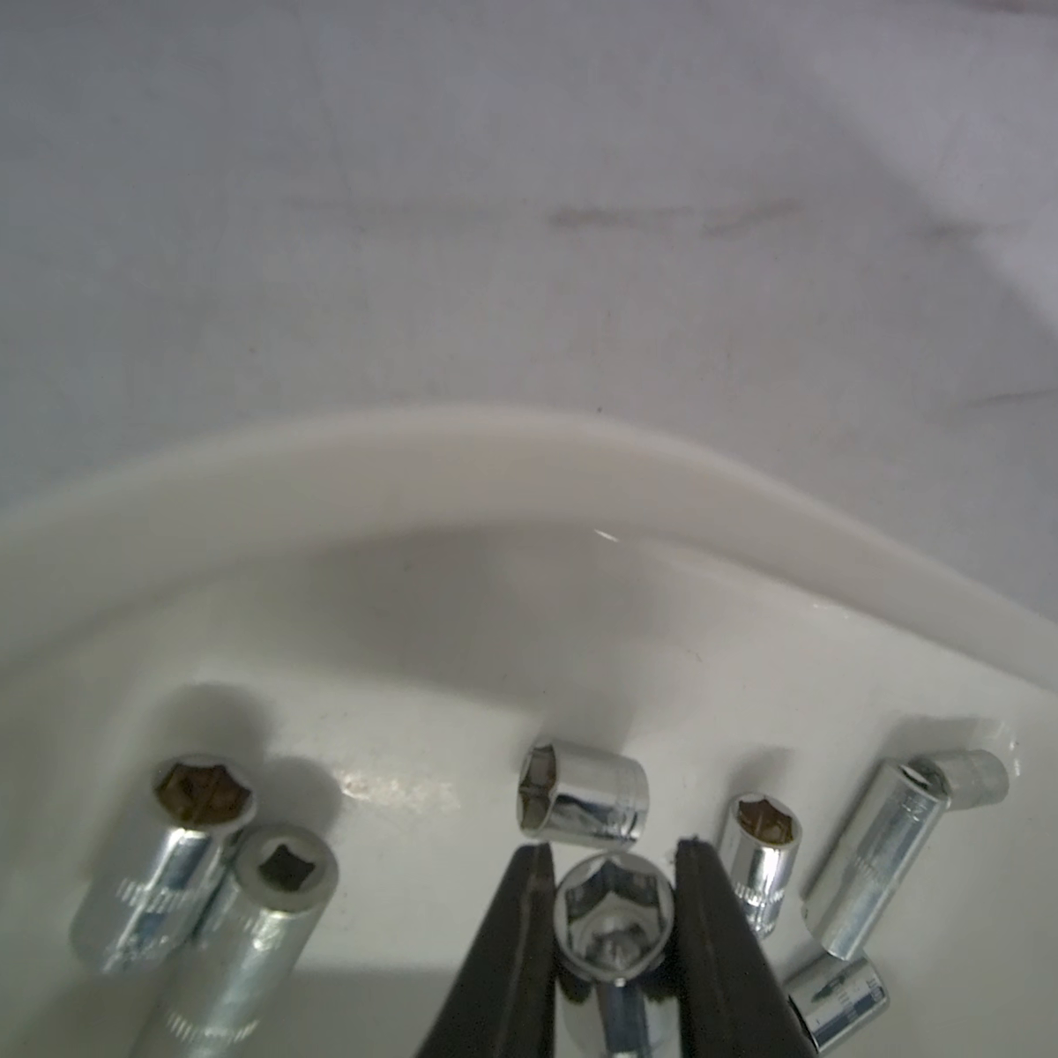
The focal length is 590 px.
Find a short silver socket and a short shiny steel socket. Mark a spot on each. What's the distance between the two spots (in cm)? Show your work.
Short silver socket: pixel (763, 828), depth ≈ 13.6 cm
Short shiny steel socket: pixel (582, 802), depth ≈ 11.1 cm
Difference in the image plane ≈ 4.4 cm
Depth difference = 13.6 − 11.1 = 2.5 cm
Distance = √(difference in the image plane² + depth difference²) = √(4.4² + 2.5²) = 5.1 cm
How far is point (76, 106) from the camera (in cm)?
6.7
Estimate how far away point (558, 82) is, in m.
0.083
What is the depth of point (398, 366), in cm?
8.7
